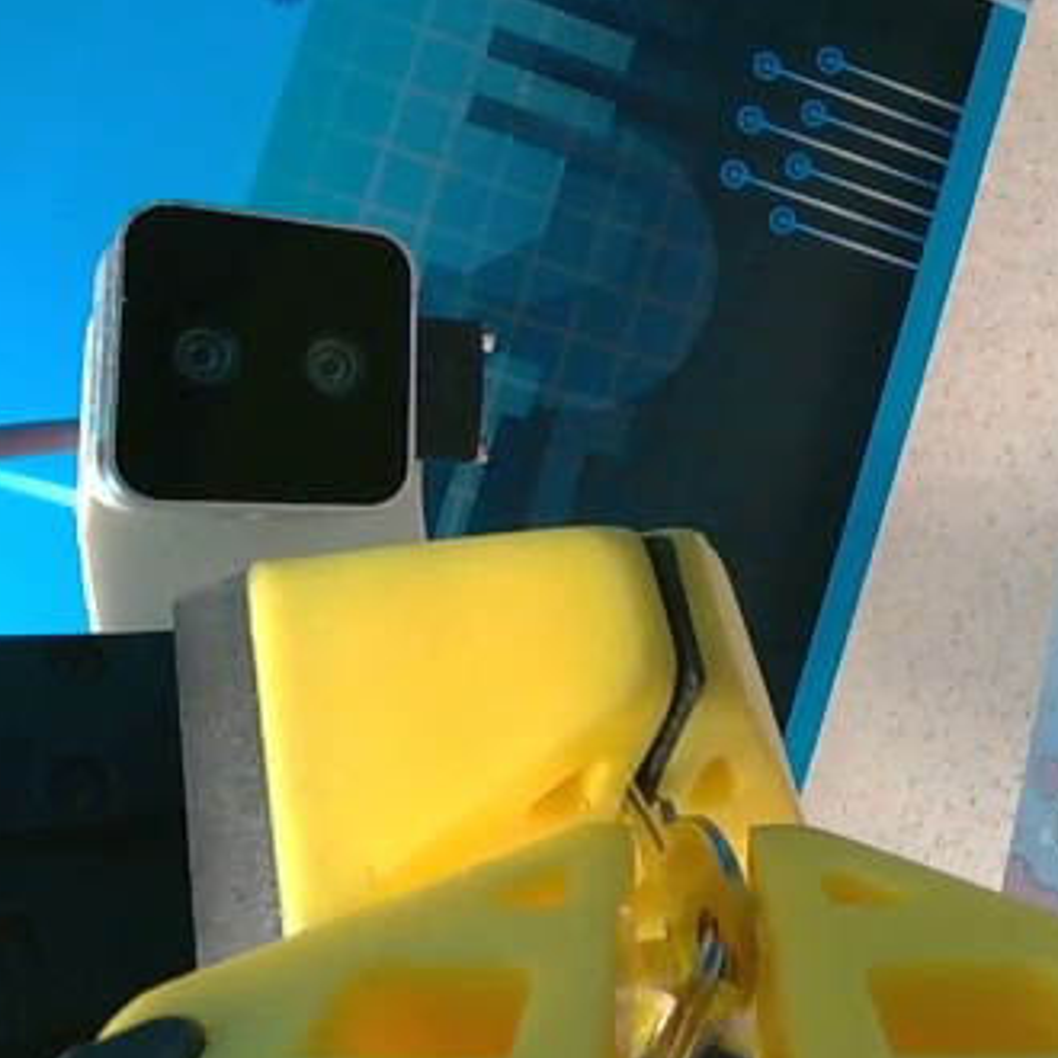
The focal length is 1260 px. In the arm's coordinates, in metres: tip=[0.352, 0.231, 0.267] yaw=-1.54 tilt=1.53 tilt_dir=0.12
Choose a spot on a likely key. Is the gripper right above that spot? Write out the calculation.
Likely key: at (684, 957)
Spot straight below the gripper: (690, 882)
Offset right in the image ≈ 0.003 m
Offset up in the image ≈ -0.009 m
Image right, in the arm's axes = (cos(yaw), sin(yaw)) = (cos(-1.54), sin(-1.54)) = (0.031, -1.000)
Image up, in the arm's axes = (-sin(yaw), cos(yaw)) = (1.000, 0.031)
Move = offset right · image right + offset up · image up = 0.003 · (0.031, -1.000) + (-0.009) · (1.000, 0.031) = (-0.009, -0.003) m
Target = tip + move = (0.352, 0.231) + (-0.009, -0.003) = (0.343, 0.228) m
Distance to move = √((-0.009)² + (-0.003)²) = 0.009 m
Lined up (within 0.02 m)? 0.009 < 0.02, so yes
